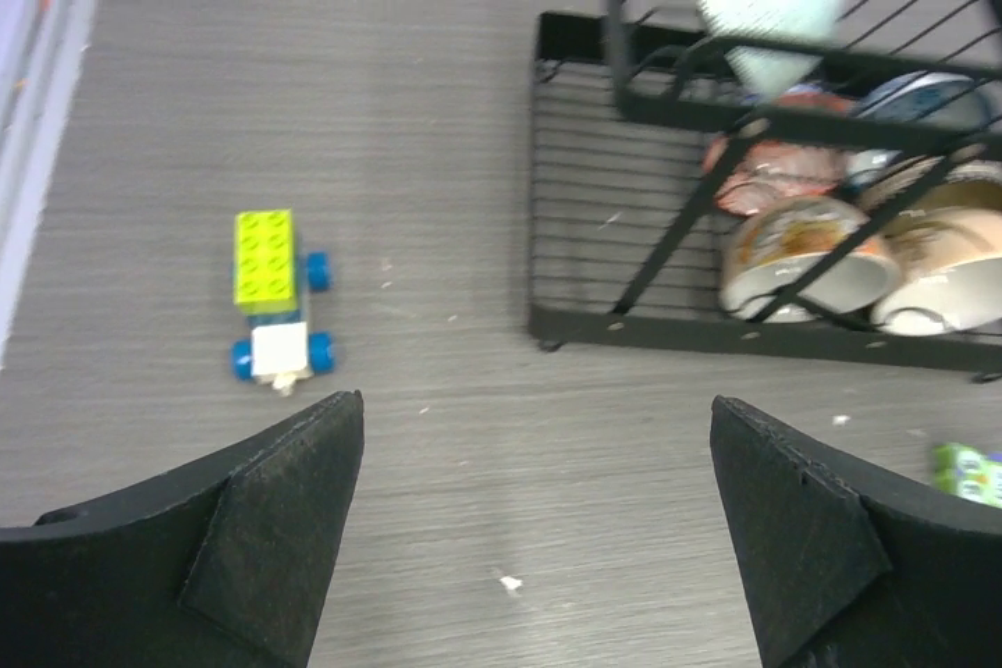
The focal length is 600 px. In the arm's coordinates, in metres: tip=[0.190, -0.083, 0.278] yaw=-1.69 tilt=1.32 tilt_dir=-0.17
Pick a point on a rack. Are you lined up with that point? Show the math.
Rack: at (638, 96)
Where the gripper would land if lowered straight down: (468, 541)
Offset right in the picture ≈ 0.043 m
Offset up in the picture ≈ 0.136 m
Picture right, in the arm's axes = (cos(yaw), sin(yaw)) = (cos(-1.69), sin(-1.69)) = (-0.119, -0.993)
Picture up, in the arm's axes = (-sin(yaw), cos(yaw)) = (0.993, -0.119)
Move = offset right * picture right + offset up * picture up = 0.043 * (-0.119, -0.993) + 0.136 * (0.993, -0.119) = (0.130, -0.059) m
New position = tip + move = (0.190, -0.083) + (0.130, -0.059) = (0.320, -0.142) m
Distance to move = sqrt(0.130^2 + (-0.059)^2) = 0.143 m
Lined up (within 0.02 m)? 0.143 >= 0.02, so no
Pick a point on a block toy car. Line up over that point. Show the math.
Block toy car: at (285, 354)
Where the gripper would land if lowered straight down: (468, 541)
Offset right in the picture ≈ -0.125 m
Offset up in the picture ≈ 0.109 m
Picture right, in the arm's axes = (cos(yaw), sin(yaw)) = (cos(-1.69), sin(-1.69)) = (-0.119, -0.993)
Picture up, in the arm's axes = (-sin(yaw), cos(yaw)) = (0.993, -0.119)
Move = offset right * picture right + offset up * picture up = -0.125 * (-0.119, -0.993) + 0.109 * (0.993, -0.119) = (0.123, 0.111) m
New position = tip + move = (0.190, -0.083) + (0.123, 0.111) = (0.313, 0.028) m
Distance to move = sqrt(0.123^2 + 0.111^2) = 0.166 m
Lined up already (within 0.02 m)? 0.166 >= 0.02, so no
